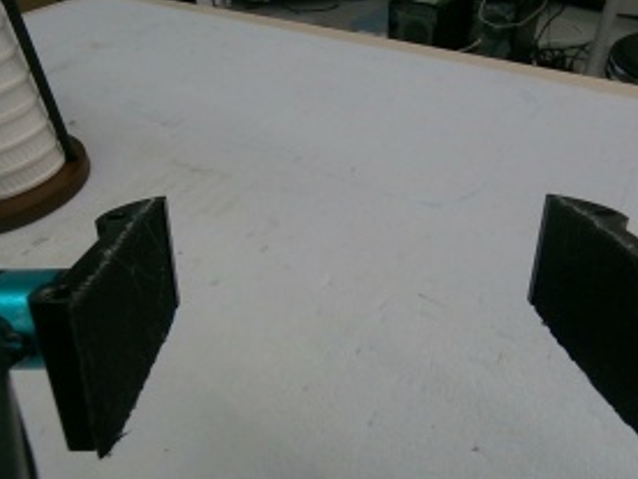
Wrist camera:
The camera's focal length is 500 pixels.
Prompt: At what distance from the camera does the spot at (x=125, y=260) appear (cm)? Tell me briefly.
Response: Approximately 8.6 cm.

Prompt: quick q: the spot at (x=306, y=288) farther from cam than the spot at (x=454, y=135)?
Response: No.

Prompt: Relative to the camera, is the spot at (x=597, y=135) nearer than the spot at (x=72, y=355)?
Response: No.

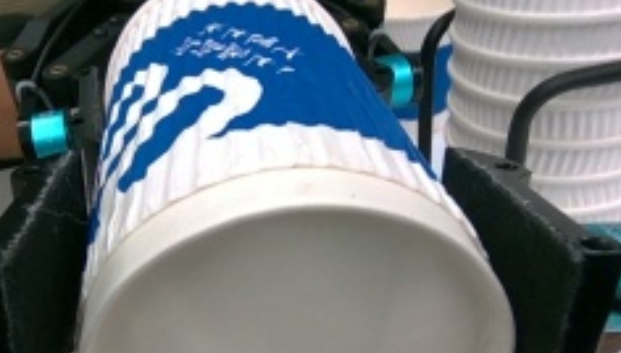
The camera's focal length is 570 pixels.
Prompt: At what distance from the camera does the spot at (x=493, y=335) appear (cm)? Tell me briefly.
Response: Approximately 8.0 cm.

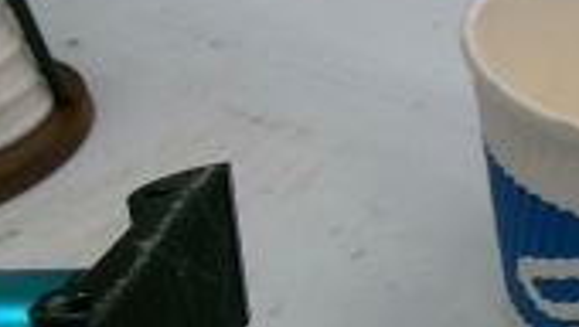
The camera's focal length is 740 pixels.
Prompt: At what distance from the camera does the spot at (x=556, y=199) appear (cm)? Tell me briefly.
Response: Approximately 13.7 cm.

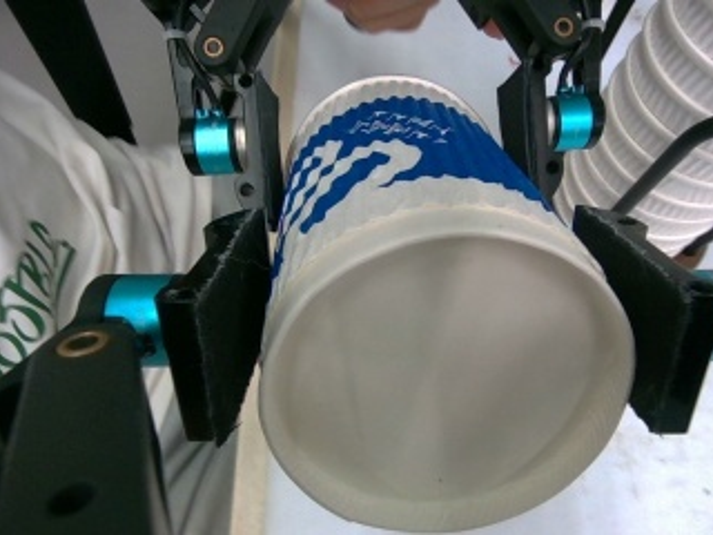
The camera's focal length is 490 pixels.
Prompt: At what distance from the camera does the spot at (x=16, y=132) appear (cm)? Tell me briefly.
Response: Approximately 30.1 cm.

